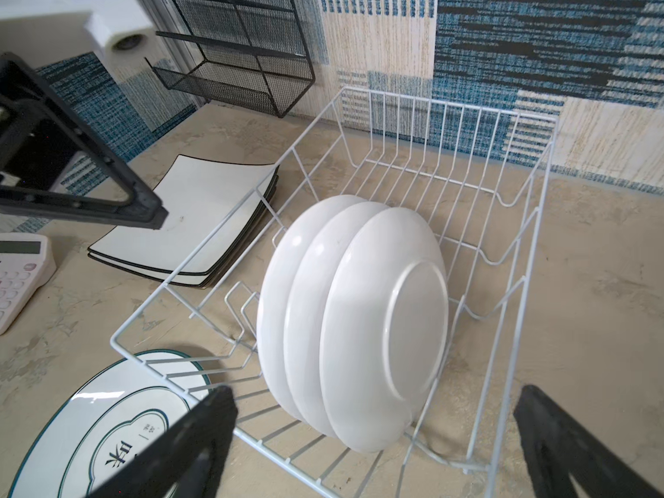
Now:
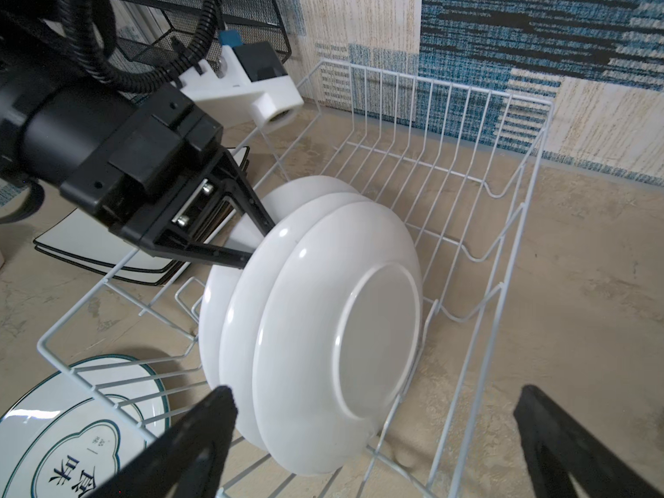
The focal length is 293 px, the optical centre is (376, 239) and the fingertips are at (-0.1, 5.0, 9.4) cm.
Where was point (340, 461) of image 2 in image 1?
[383, 445]
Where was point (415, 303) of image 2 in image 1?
[444, 299]
